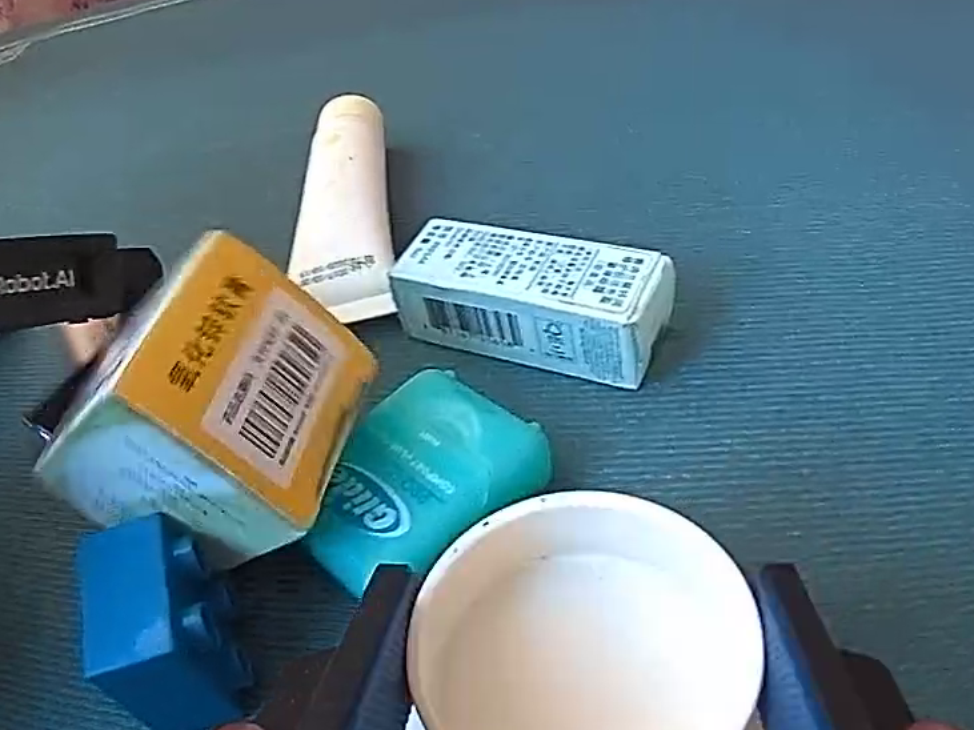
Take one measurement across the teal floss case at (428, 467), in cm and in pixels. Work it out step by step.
True span: about 4.9 cm
Endpoints: (311, 551), (508, 410)
Apparent span = sqrt((508 - 311)^2 + (551 - 410)^2) = 242 px
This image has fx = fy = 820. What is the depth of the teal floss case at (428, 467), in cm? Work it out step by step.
Distance from the camera = focal length * true span / apparent span = 820 * 4.9 / 242 = 16.6 cm
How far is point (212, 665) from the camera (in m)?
0.12
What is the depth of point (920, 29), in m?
0.34
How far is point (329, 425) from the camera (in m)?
0.15
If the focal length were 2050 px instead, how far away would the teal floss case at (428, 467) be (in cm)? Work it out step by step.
Distance from the camera = focal length * true span / apparent span = 2050 * 4.9 / 242 = 41.5 cm
